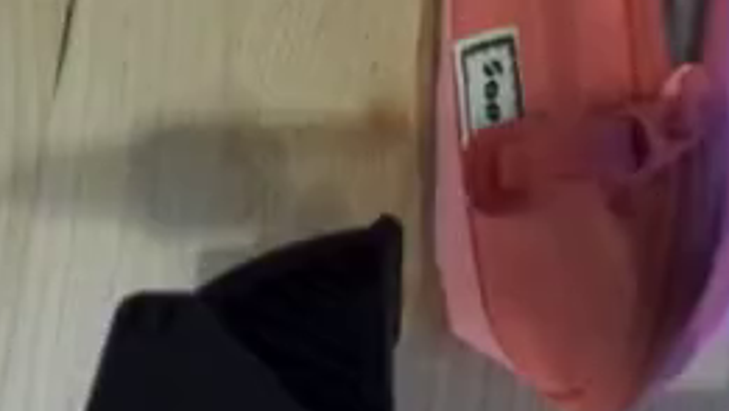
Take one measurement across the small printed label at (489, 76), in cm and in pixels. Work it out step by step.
True size ~ 1.9 cm
Opposite edges: (485, 33), (494, 125)
Size in pixels = sqrt((494 - 485)**2 + (125 - 33)**2) = 92 px
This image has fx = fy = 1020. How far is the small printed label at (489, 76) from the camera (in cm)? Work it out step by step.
Depth = focal length * true size / size in pixels = 1020 * 1.9 / 92 = 21.1 cm
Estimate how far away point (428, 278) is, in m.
0.258
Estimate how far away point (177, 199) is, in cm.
25.8
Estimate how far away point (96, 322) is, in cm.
25.5
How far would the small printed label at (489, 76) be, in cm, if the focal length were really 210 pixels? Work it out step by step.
Depth = focal length * true size / size in pixels = 210 * 1.9 / 92 = 4.3 cm
